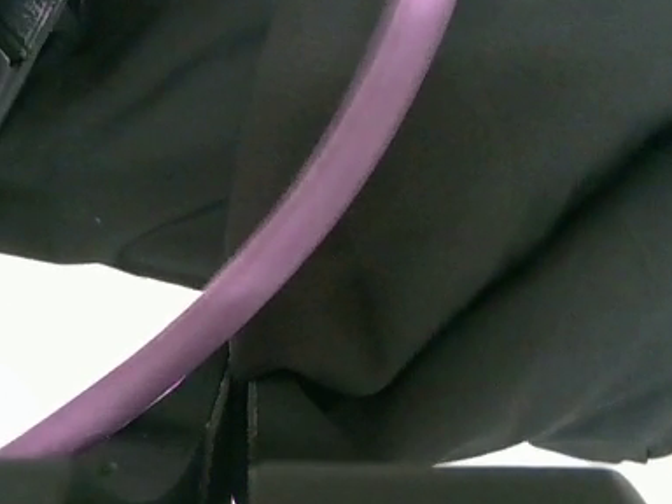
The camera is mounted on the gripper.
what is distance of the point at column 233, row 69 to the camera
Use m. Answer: 0.247 meters
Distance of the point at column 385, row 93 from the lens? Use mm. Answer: 90 millimeters
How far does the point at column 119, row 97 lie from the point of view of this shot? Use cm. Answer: 25.1 centimeters
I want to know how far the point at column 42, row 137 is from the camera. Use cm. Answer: 25.8 centimeters
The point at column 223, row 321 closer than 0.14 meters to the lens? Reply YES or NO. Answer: YES
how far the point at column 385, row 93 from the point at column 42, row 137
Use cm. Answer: 20.8 centimeters
